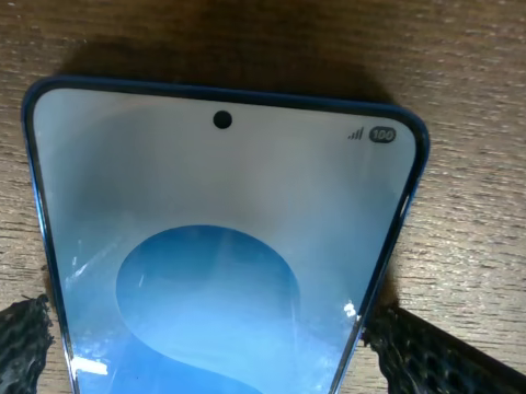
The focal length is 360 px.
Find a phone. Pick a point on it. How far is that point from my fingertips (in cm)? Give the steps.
Where the fingertips would meet: pixel (215, 323), depth: about 9.5 cm
Phone: pixel (224, 195), depth: about 7.2 cm
Forward = object depth - fingertip depth = 7.2 - 9.5 = -2.3 cm
Right of the fingertips: about 0.2 cm
Down from the fingertips: about -3.4 cm
Distance = sqrt(forward^2 + right^2 + down^2) = sqrt((-2.3)^2 + 0.2^2 + (-3.4)^2) = 4.1 cm
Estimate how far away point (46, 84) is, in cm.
6.6
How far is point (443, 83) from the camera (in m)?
0.07
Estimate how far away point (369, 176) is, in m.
0.07
